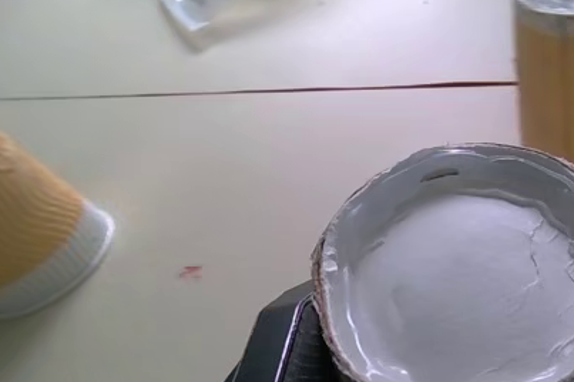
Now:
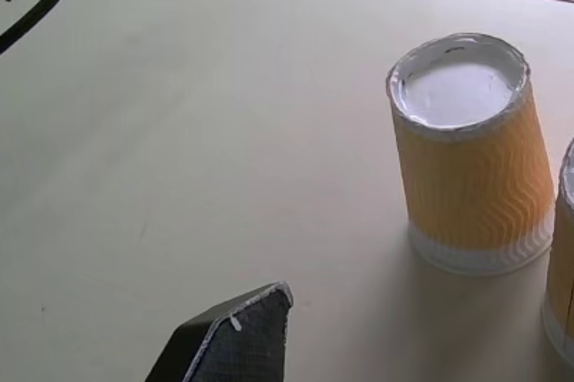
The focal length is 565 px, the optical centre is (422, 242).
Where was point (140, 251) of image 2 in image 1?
out of view
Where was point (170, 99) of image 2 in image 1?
out of view
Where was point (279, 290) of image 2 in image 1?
on the gripper
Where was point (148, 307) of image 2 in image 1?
out of view
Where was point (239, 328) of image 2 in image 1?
on the gripper
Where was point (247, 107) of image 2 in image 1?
out of view
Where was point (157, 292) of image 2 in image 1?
out of view
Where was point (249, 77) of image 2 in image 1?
out of view
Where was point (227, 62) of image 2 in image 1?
out of view
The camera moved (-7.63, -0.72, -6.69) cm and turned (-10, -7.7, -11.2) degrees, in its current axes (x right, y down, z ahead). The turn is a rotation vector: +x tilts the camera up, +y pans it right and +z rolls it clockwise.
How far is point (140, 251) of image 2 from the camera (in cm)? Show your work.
Same point in image 1: out of view, so can't triangulate
Depth ≈ 28.7 cm
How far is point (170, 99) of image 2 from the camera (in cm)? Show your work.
Same point in image 1: out of view, so can't triangulate
Depth ≈ 35.6 cm
